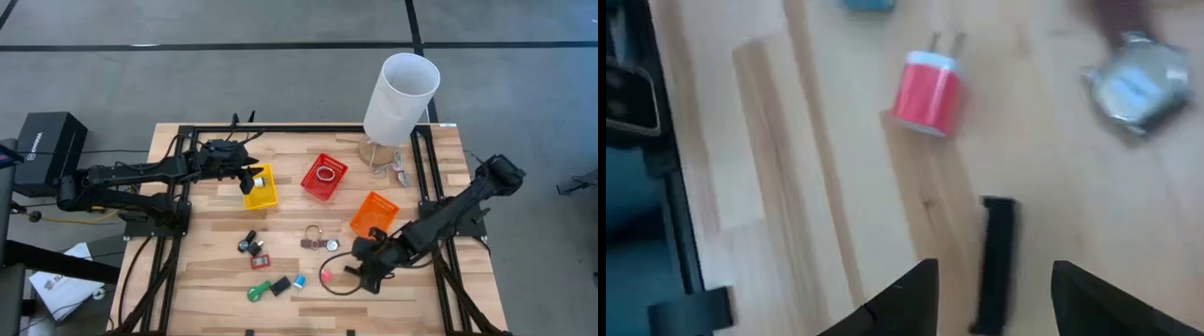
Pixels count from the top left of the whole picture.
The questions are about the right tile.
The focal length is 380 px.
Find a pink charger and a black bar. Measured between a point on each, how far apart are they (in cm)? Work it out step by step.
Pink charger: at (927, 93), depth: about 17.9 cm
Black bar: at (995, 261), depth: about 19.4 cm
Offset in the image plane: about 8.8 cm
Depth offset = 19.4 - 17.9 = 1.5 cm
Total distance = sqrt(offset in the image plane^2 + depth offset^2) = sqrt(8.8^2 + 1.5^2) = 8.9 cm
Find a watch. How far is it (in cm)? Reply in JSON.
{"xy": [1134, 84], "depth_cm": 17.3}
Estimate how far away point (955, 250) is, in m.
0.203
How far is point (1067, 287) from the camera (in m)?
0.093
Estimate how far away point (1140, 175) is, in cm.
18.5
